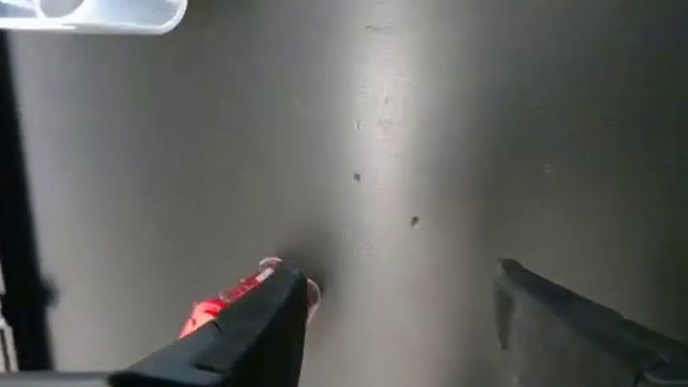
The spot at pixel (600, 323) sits 0.07 m from the camera.
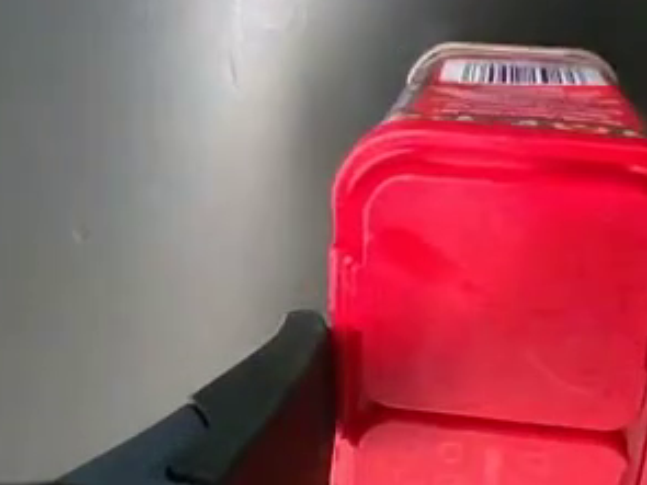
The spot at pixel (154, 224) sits 0.18 m from the camera.
